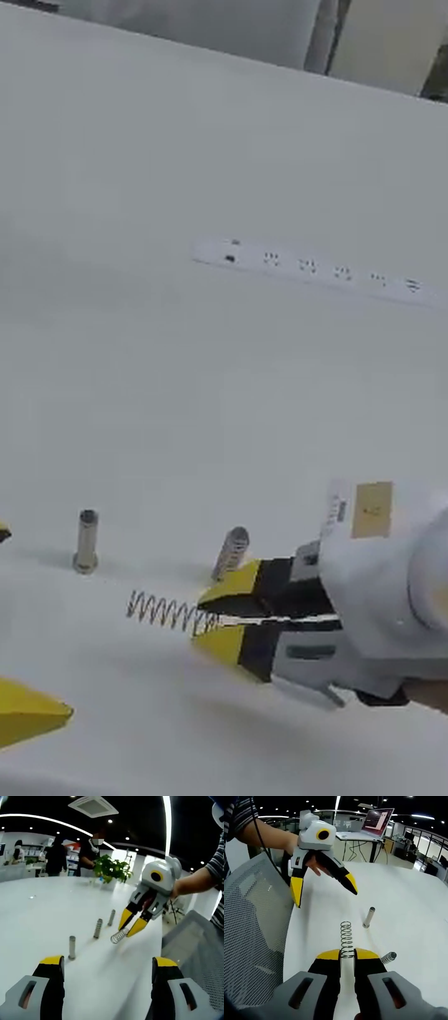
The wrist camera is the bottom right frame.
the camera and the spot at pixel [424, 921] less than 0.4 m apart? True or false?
True
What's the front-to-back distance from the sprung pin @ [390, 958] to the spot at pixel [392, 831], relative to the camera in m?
The spot at pixel [392, 831] is 3.478 m farther back.
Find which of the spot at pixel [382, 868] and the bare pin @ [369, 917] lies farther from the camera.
The farther one is the spot at pixel [382, 868].
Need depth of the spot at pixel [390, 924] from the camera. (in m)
I'd say 0.223 m.
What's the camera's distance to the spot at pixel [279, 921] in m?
Its depth is about 0.218 m.
